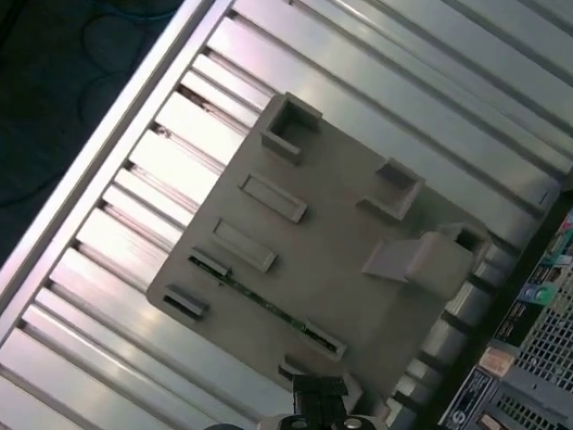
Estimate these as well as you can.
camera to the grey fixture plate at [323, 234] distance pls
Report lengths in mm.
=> 358 millimetres or so.
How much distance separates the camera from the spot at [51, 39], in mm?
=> Its depth is about 1203 millimetres.
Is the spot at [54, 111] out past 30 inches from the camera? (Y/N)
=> Y.
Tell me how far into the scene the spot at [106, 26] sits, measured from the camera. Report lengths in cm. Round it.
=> 121 centimetres from the camera.
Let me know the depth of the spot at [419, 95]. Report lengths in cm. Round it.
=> 38 centimetres, roughly.
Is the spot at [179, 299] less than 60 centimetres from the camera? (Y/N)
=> Y.
